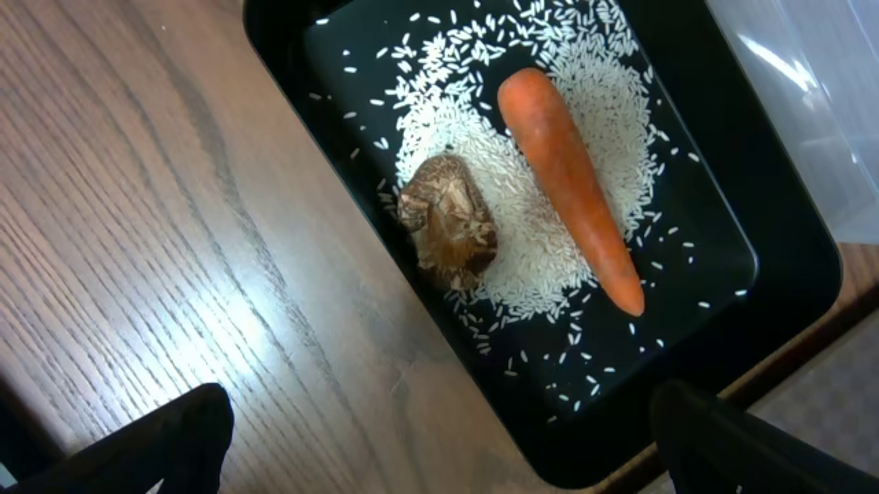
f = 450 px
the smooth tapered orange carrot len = 13.7 cm.
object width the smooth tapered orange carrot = 2.4 cm.
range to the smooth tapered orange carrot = 20.9 cm.
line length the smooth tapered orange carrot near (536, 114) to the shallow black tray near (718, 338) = 16.3 cm.
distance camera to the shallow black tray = 24.8 cm.
